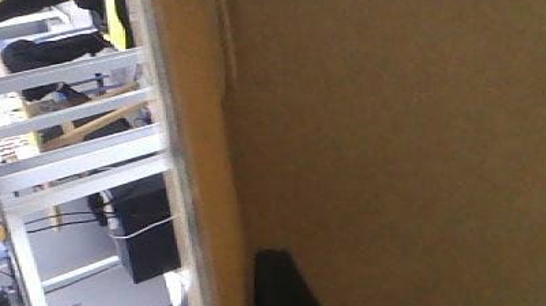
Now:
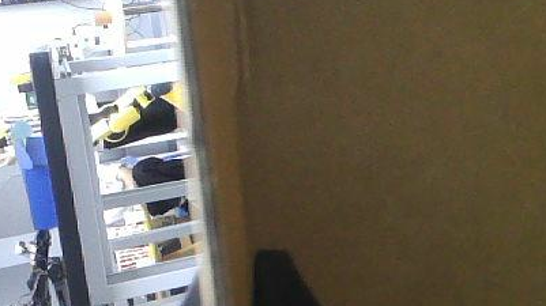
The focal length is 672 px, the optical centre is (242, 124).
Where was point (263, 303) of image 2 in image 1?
on the gripper
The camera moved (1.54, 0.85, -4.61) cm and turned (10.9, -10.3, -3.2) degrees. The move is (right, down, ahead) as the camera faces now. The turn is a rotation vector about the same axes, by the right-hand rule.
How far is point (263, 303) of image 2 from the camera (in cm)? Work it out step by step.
Match in image 1: it moves with the camera, so can't triangulate
Depth ≈ 9.6 cm
